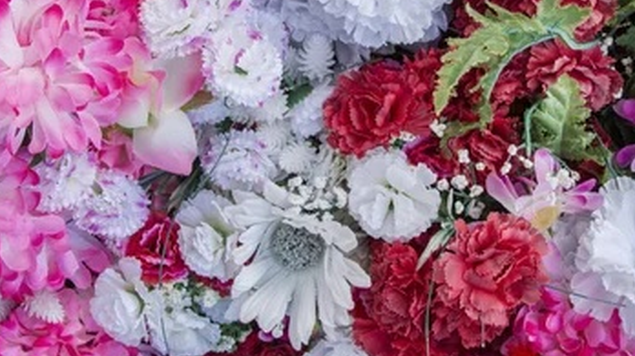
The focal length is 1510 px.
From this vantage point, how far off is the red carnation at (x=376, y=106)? 0.724 meters
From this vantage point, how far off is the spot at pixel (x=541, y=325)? 0.742 meters
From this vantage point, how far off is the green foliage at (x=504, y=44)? 0.689 meters
